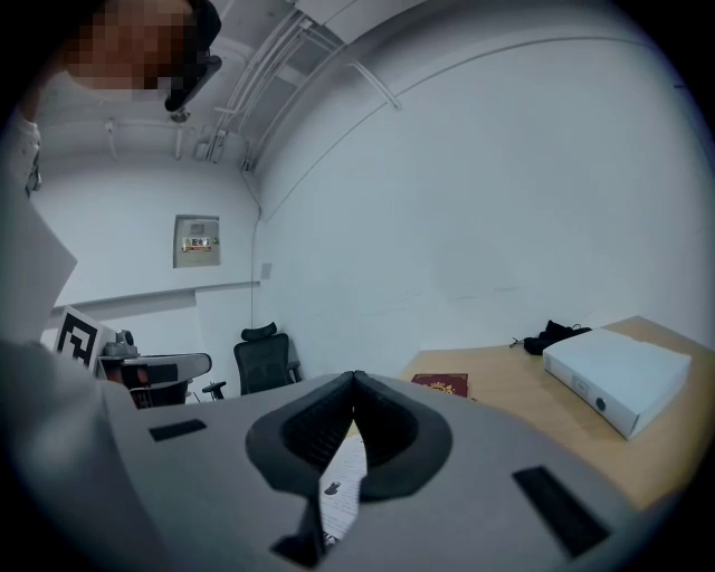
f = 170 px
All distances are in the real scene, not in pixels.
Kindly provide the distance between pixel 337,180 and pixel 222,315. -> 1523 millimetres
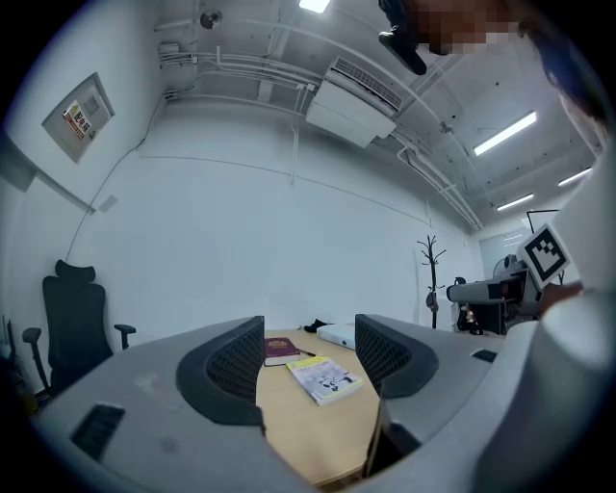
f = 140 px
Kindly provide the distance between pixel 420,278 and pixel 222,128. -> 3118 millimetres
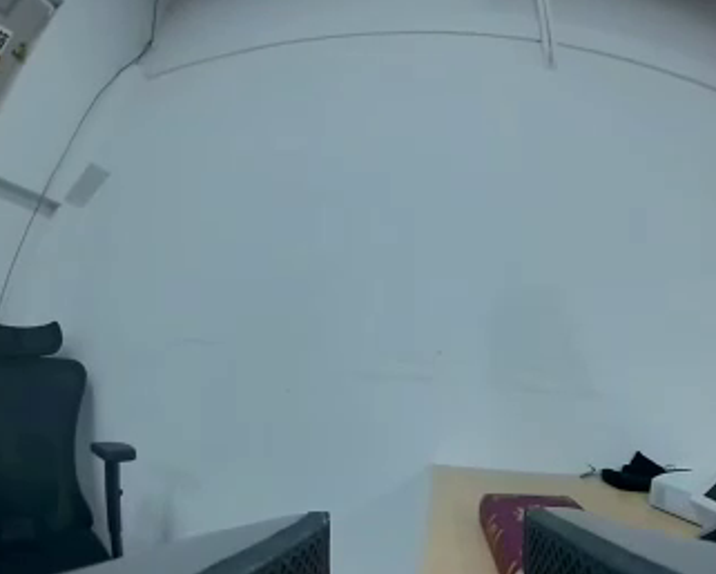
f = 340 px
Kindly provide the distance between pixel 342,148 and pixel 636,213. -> 871 millimetres
